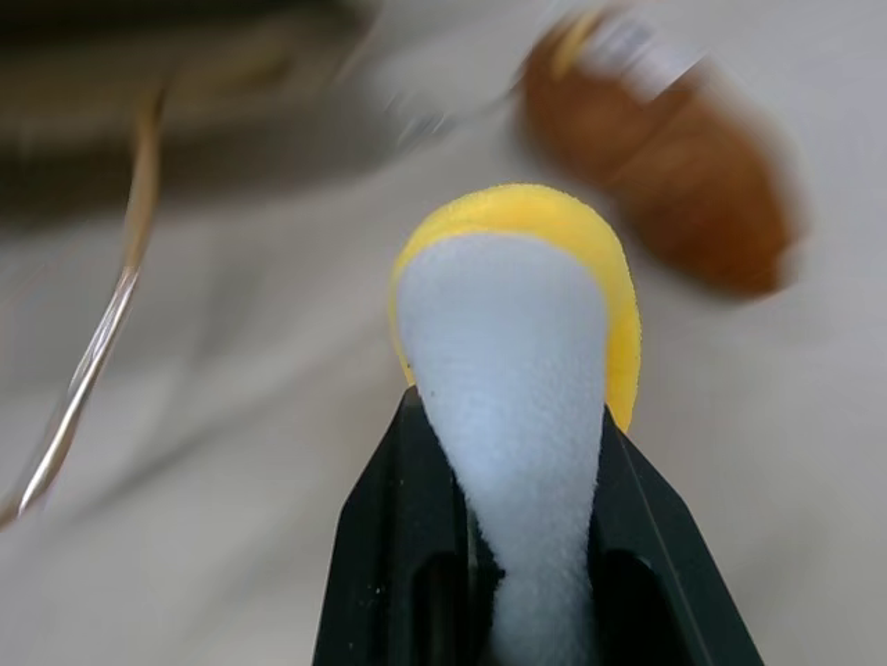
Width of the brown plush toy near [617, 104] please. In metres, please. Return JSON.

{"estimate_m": 0.040}

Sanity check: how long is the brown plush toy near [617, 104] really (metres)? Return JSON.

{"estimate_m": 0.099}

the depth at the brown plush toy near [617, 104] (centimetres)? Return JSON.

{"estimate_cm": 16.3}

